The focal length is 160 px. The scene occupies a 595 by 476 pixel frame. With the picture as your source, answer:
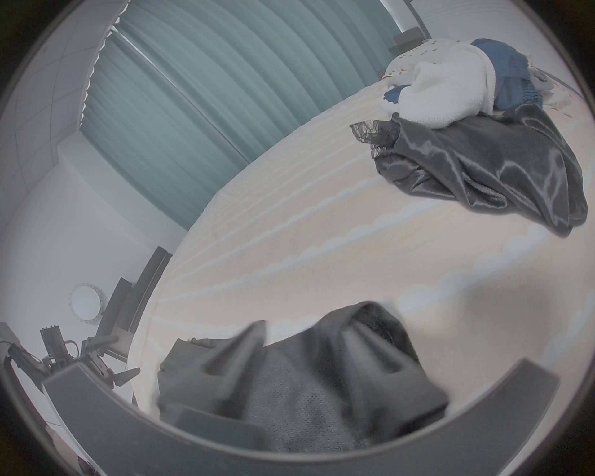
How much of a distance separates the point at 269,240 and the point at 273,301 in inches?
4.17

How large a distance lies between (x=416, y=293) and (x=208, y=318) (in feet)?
0.914

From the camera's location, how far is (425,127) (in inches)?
4.35

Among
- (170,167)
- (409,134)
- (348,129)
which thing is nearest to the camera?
(409,134)

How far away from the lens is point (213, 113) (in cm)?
108.1

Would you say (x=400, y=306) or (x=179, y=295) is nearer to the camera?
(x=400, y=306)

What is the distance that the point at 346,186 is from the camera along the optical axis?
8.34 inches

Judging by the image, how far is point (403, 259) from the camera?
0.111 metres

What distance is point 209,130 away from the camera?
3.916 feet

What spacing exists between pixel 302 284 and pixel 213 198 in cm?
135.9

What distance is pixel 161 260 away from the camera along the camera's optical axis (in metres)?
1.816

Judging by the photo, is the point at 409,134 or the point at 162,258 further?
the point at 162,258

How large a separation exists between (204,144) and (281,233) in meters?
1.642

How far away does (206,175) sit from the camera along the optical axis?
155.5 cm

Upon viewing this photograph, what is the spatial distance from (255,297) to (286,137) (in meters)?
0.995

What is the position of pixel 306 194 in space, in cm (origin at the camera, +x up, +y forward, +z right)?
(7.4, 26.6, 1.7)

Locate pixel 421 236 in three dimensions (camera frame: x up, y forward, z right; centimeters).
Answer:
(0.1, 11.0, 10.2)

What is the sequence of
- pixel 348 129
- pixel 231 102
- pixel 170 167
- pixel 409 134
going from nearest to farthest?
pixel 409 134 → pixel 348 129 → pixel 231 102 → pixel 170 167

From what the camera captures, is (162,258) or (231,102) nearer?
(231,102)

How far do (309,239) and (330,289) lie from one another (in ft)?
0.244

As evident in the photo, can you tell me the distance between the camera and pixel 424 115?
109 mm

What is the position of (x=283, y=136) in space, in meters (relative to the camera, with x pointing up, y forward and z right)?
(0.878, 1.249, -0.114)

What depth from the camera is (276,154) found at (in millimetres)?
693
